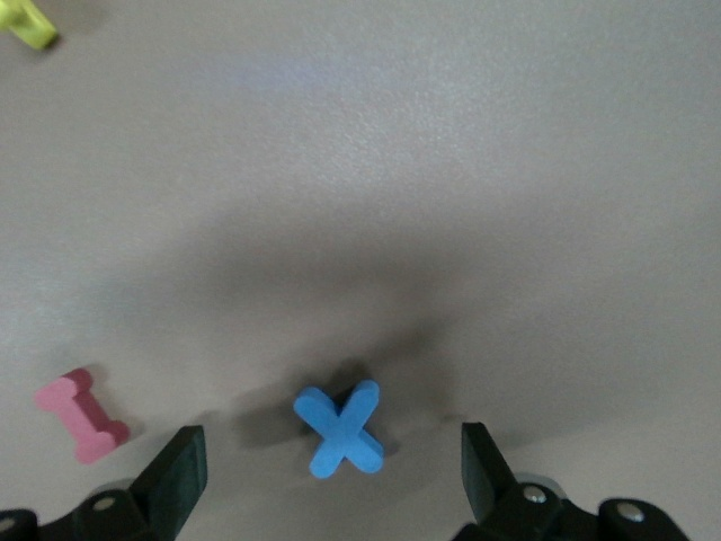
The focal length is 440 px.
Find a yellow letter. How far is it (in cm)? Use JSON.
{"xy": [25, 23], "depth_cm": 12.5}
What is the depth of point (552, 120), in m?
0.137
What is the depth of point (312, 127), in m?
0.139
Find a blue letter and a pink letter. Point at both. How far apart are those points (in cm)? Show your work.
Blue letter: pixel (339, 428), depth ≈ 14.8 cm
Pink letter: pixel (80, 414), depth ≈ 14.9 cm
Offset across the image ≈ 9.0 cm
Depth offset = 14.9 - 14.8 = 0.1 cm
Total distance = √(offset across the image² + depth offset²) = √(9.0² + 0.1²) = 9.0 cm
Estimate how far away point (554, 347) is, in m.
0.149
